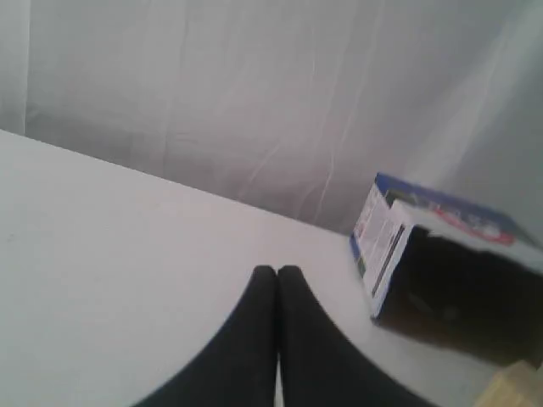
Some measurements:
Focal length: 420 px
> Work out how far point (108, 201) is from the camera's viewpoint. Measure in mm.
588 millimeters
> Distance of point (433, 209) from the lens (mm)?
565 millimeters
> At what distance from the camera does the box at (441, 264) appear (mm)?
499 millimeters
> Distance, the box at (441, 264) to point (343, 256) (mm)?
221 millimeters
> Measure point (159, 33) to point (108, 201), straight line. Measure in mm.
263 millimeters
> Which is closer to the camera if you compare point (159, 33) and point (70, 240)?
point (70, 240)
